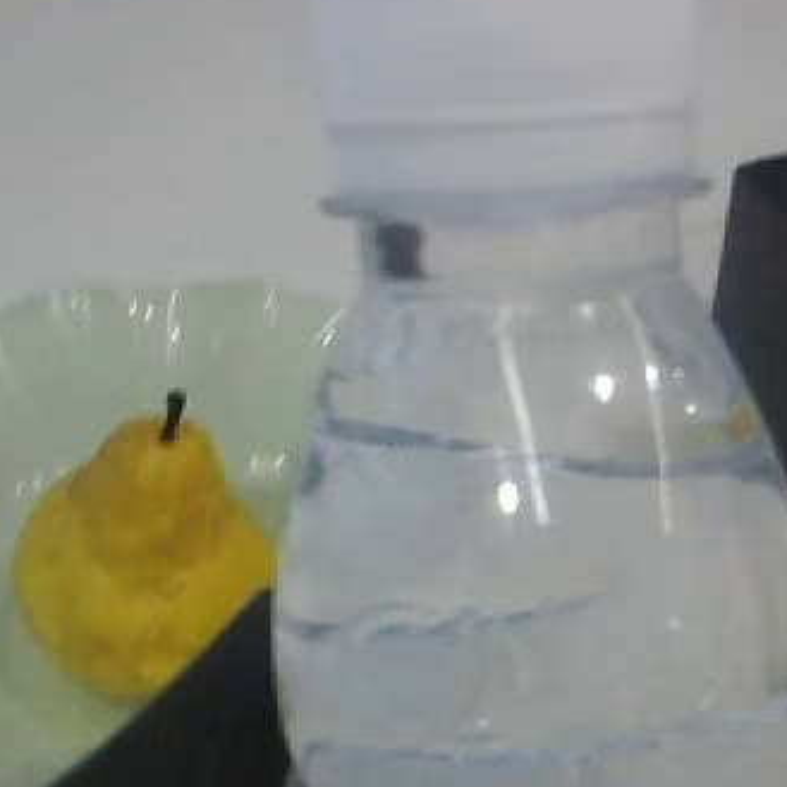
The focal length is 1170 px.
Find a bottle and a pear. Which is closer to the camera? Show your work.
Bottle: pixel (556, 680), depth ≈ 8.6 cm
Pear: pixel (139, 553), depth ≈ 32.9 cm
Depths: 8.6 < 32.9
Answer: bottle
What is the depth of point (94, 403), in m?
0.414
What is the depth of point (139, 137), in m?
0.629
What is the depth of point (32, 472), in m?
0.401
